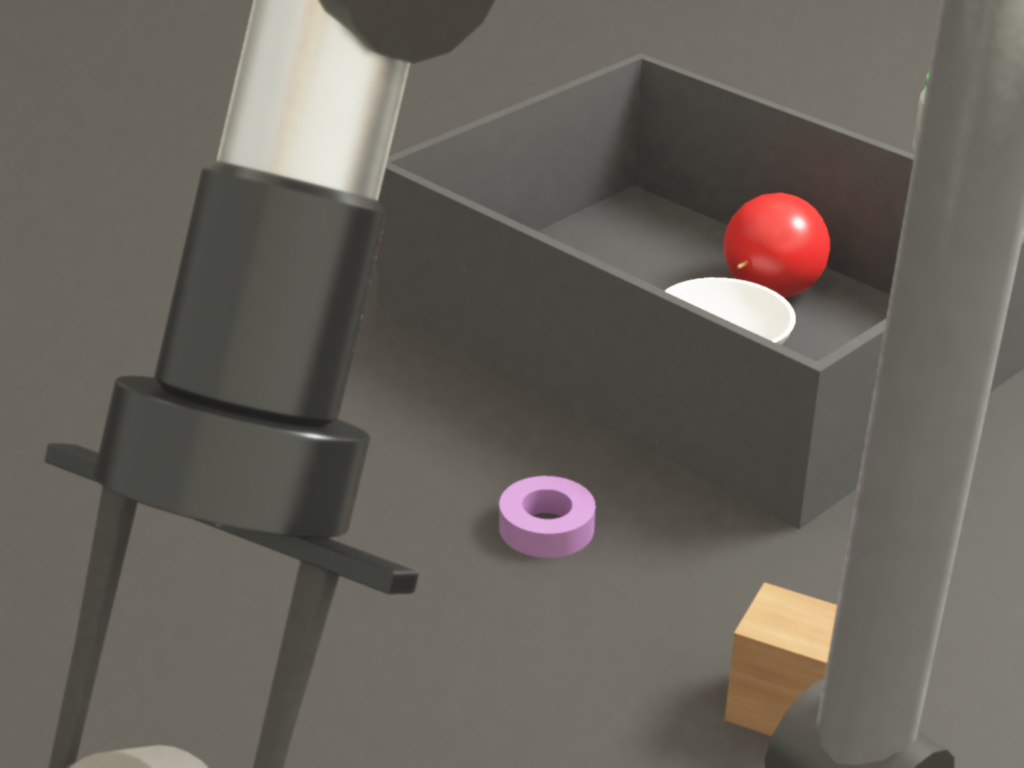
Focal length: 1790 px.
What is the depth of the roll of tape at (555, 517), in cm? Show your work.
Real span ≈ 6.0 cm
Opposite edges: (499, 517), (594, 517)
Span in the image = 594 - 499 = 95 px
Distance = focal length * real span / span in the image = 1790 * 6.0 / 95 = 113.1 cm
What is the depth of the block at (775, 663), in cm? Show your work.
Real span ≈ 8.0 cm
Opposite edges: (755, 730), (798, 593)
Span in the image = sqrt((798 - 755)^2 + (730 - 593)^2) = 144 px
Distance = focal length * real span / span in the image = 1790 * 8.0 / 144 = 99.4 cm
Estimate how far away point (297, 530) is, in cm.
46.1
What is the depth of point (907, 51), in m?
1.82
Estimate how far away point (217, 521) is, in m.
0.45
